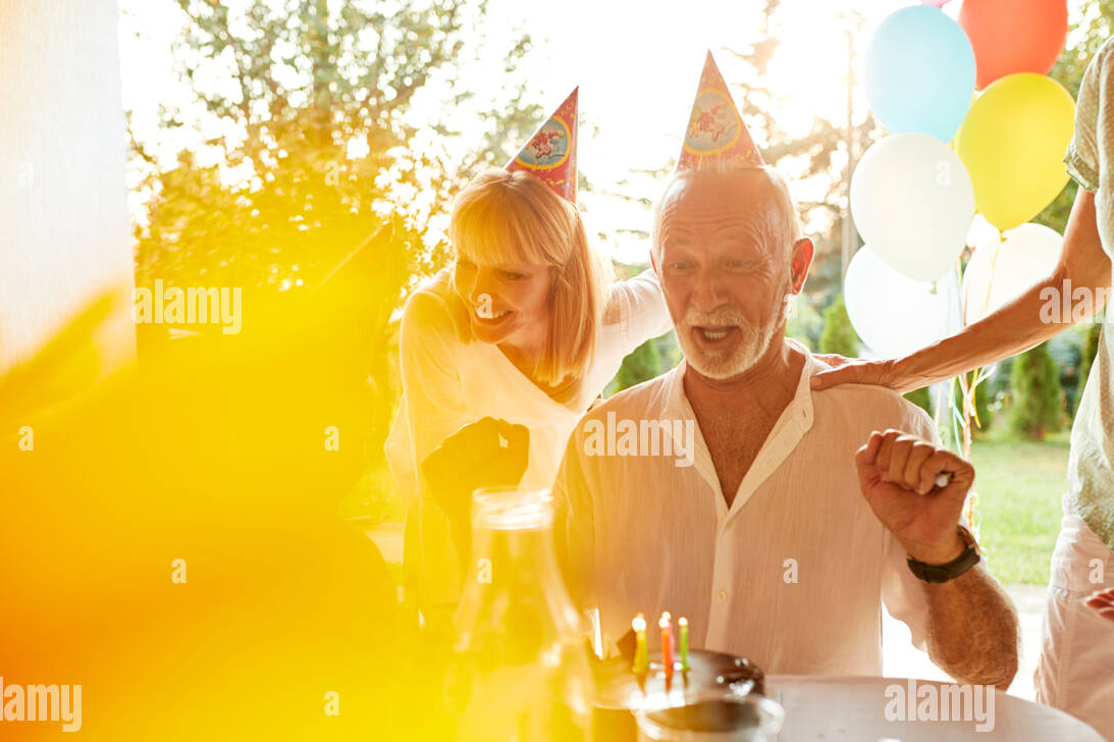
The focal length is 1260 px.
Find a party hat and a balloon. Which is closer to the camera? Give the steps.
Party hat: at (717, 126), depth ≈ 167.4 cm
Balloon: at (1017, 146), depth ≈ 233.6 cm
Comparison: 167.4 < 233.6
Answer: party hat
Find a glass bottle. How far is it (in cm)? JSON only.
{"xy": [520, 704], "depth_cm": 94.8}
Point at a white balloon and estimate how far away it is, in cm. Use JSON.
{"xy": [913, 203], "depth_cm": 241.9}
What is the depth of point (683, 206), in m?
1.598
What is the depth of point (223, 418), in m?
1.110
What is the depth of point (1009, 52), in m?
2.418
